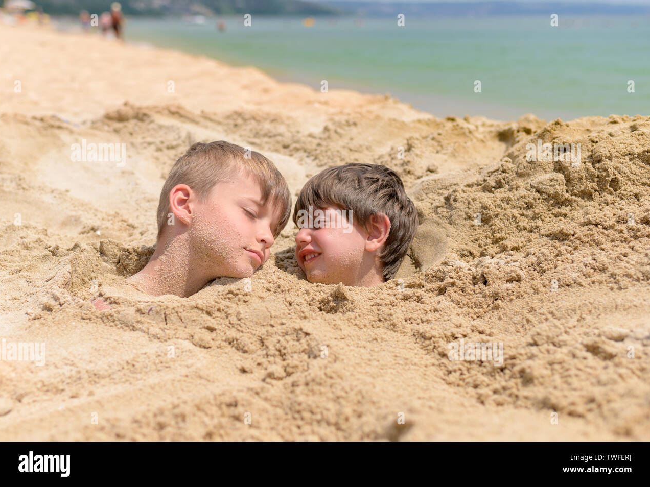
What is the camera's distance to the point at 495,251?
2.81 metres

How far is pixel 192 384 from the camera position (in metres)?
1.86

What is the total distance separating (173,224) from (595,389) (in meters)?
2.19

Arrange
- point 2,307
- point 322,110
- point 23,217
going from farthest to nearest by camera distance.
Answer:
point 322,110
point 23,217
point 2,307

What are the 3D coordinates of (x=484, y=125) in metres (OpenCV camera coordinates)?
(1.58, -1.17, 4.79)

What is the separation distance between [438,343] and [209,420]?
1.01 m

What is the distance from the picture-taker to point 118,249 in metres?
2.98

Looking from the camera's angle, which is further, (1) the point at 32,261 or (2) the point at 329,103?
(2) the point at 329,103

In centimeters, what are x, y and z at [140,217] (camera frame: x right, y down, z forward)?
(-144, -20, 376)

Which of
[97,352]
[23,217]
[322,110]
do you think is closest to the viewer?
[97,352]

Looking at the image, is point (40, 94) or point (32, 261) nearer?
point (32, 261)

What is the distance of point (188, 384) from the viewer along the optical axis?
1.86m

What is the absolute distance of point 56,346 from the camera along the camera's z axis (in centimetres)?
220

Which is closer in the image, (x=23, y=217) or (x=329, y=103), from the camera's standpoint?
(x=23, y=217)

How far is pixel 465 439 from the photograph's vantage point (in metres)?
1.42

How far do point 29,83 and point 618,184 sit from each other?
28.7 ft

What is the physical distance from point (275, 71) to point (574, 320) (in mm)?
13370

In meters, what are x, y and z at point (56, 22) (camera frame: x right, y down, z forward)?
(-23.65, -19.47, 42.59)

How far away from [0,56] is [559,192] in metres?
12.4

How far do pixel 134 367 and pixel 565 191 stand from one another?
2.50 m

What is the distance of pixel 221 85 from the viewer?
8750 millimetres

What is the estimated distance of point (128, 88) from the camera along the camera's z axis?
8508 mm

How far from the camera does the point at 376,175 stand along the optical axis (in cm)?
306
